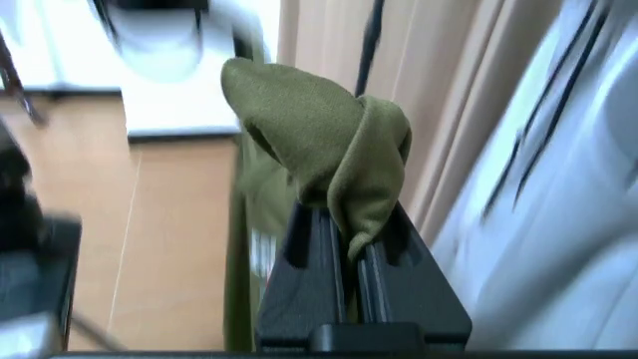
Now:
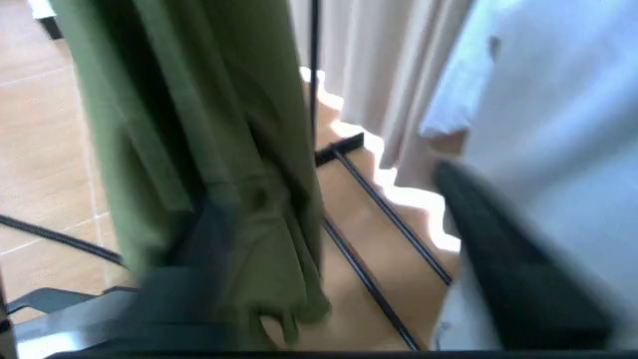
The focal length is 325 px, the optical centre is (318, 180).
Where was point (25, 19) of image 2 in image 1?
[114, 128]
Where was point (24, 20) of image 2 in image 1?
[113, 129]
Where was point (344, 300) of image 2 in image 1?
out of view
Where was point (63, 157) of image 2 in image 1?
[104, 245]
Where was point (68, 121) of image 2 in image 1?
[118, 214]
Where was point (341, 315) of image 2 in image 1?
out of view
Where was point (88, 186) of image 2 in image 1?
[116, 276]
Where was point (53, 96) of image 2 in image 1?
[114, 191]
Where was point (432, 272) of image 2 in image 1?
out of view
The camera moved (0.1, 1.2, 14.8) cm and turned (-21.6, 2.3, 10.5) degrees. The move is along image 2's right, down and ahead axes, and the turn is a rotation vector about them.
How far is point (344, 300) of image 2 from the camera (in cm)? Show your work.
In image 1: out of view, so can't triangulate
Depth ≈ 70.6 cm
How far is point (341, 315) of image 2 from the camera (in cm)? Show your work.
In image 1: out of view, so can't triangulate
Depth ≈ 68.9 cm
